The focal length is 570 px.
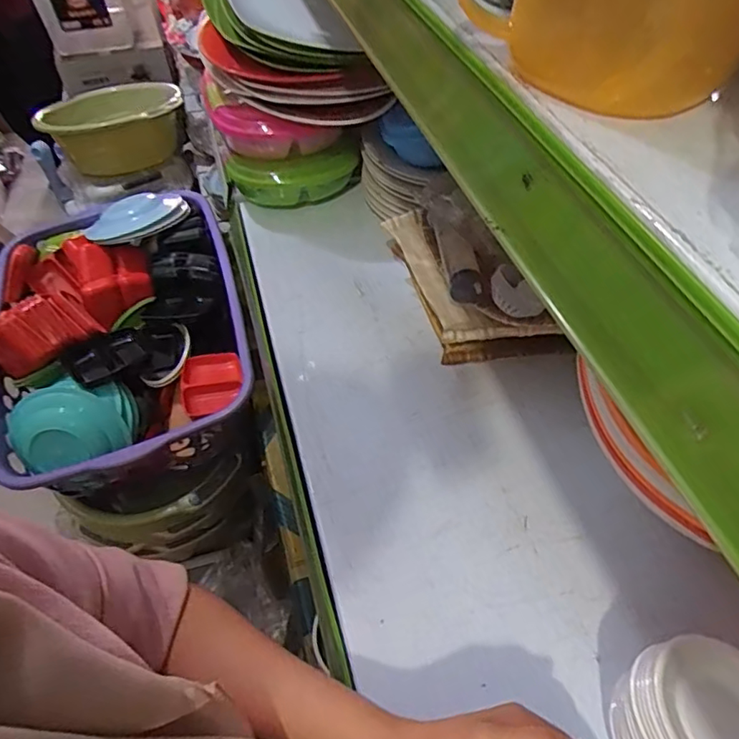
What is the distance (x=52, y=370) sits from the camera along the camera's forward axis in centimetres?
70.2

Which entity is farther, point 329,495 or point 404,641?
point 329,495

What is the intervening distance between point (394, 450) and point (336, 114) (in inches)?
14.55

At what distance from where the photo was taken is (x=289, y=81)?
1.950 ft

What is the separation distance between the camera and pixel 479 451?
0.521m

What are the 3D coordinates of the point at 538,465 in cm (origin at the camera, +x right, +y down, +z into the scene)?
(15.3, 8.7, 51.1)

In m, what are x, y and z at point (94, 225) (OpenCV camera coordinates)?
(-0.403, -0.210, 0.828)

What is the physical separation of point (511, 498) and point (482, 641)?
12.2 centimetres

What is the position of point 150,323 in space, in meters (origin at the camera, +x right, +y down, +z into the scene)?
(-0.291, -0.062, 0.754)

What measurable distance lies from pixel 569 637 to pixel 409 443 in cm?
20.2

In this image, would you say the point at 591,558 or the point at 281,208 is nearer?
the point at 591,558

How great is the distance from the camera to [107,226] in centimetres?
81.7

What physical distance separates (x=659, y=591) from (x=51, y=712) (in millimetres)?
406

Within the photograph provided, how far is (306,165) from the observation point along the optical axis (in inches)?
27.72

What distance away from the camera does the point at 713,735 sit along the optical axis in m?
0.322

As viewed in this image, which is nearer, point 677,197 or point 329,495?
point 677,197

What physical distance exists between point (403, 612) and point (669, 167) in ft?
1.191

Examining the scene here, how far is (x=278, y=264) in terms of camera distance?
2.281ft

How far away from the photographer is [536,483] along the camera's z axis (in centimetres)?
50.1

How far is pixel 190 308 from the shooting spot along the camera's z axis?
77.5cm

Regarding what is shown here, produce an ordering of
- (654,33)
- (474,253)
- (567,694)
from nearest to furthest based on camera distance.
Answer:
(654,33)
(567,694)
(474,253)

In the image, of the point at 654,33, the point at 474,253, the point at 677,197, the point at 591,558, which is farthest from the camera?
the point at 474,253

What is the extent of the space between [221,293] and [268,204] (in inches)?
5.67
